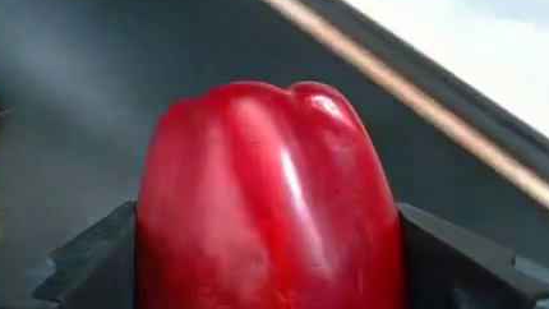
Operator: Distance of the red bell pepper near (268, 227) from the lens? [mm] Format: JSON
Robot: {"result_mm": 79}
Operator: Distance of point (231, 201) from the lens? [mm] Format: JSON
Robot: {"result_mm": 80}
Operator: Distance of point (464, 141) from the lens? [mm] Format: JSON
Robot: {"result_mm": 292}
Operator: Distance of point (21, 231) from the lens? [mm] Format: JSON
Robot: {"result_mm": 342}
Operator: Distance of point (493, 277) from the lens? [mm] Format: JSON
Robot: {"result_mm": 69}
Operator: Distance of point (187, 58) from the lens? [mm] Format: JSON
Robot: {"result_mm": 352}
